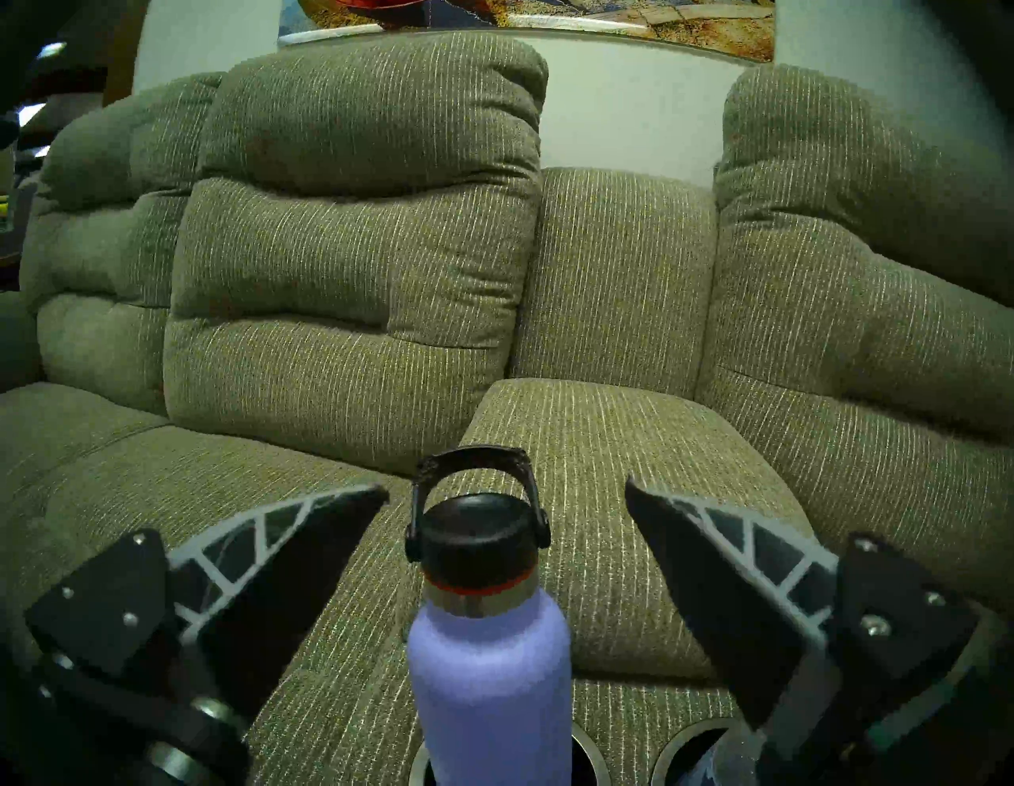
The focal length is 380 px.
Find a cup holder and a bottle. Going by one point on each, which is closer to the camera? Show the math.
Cup holder: pixel (582, 749), depth ≈ 18.7 cm
Bottle: pixel (487, 637), depth ≈ 13.9 cm
Compare the depths: 13.9 < 18.7
Closer to the camera: bottle
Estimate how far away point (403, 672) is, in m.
0.226
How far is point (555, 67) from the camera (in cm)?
75.4
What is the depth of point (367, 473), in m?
0.518
